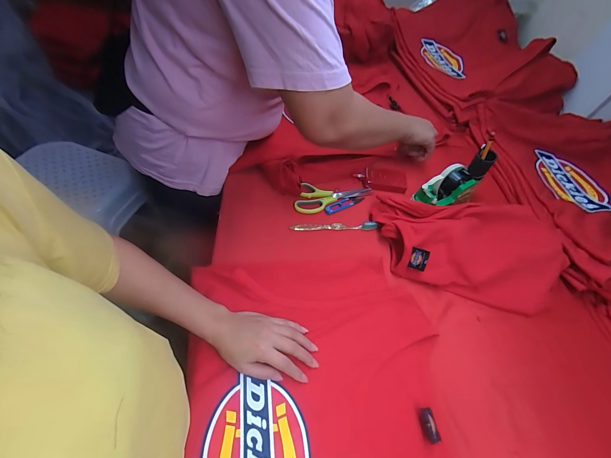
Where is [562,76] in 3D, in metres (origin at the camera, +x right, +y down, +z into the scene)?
(0.779, -0.463, 0.828)

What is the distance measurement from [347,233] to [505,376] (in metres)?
0.35

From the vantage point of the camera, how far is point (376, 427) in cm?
37.7

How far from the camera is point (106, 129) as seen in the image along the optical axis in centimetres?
97.7

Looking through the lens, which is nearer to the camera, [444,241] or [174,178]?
[444,241]

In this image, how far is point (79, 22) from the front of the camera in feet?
2.94

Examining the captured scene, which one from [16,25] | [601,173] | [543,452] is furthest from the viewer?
[16,25]

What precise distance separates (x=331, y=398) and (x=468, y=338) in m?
0.25

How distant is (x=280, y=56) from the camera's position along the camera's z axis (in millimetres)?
353

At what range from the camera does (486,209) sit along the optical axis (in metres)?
0.56

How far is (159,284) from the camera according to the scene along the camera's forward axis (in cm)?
38.4

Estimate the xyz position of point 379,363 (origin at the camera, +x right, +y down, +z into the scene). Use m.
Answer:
(0.114, 0.207, 0.421)

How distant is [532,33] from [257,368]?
1.46 meters

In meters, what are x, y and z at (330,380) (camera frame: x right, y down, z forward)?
(0.037, 0.226, 0.408)

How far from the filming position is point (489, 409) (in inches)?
15.95

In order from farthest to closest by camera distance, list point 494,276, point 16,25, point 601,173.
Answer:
1. point 16,25
2. point 601,173
3. point 494,276

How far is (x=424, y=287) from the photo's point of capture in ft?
1.63

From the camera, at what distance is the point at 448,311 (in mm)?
482

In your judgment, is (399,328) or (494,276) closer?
(399,328)

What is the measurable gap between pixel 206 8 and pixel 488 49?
1042mm

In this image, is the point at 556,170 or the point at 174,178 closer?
the point at 174,178

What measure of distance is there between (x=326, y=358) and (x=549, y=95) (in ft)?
3.39

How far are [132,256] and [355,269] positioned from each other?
1.181 ft
